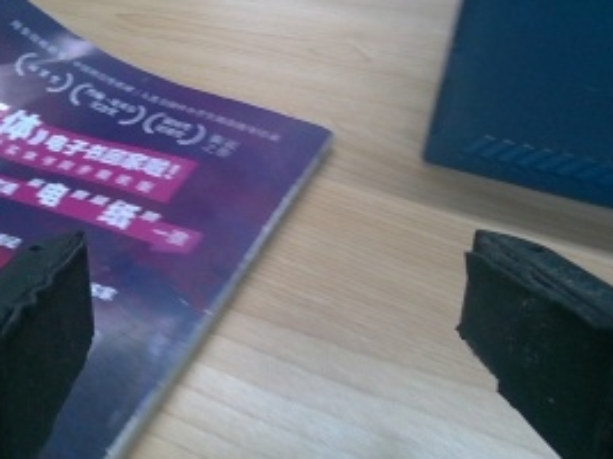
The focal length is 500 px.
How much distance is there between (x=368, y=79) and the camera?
0.795 ft

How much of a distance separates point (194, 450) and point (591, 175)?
161 mm

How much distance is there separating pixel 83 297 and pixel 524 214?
0.163 metres

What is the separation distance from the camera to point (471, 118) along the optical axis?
0.611ft

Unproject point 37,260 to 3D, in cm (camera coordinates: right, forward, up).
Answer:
(-4.0, 6.9, -0.5)

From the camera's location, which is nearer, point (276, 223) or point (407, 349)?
point (407, 349)

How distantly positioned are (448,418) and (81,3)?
306 millimetres

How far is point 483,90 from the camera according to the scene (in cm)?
17.7

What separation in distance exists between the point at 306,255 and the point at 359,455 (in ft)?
0.223

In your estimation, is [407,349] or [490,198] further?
[490,198]

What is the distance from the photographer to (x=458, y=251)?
182 mm

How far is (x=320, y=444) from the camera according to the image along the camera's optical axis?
141 mm

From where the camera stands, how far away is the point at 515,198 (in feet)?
0.647

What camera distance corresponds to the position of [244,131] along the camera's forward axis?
0.206 metres

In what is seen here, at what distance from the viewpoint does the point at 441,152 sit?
202 millimetres

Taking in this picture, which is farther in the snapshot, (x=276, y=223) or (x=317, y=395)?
(x=276, y=223)

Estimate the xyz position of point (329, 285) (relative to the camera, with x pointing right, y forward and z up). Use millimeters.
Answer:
(7, 172, -19)

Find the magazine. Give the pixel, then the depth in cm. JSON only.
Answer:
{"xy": [47, 184], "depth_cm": 18.7}
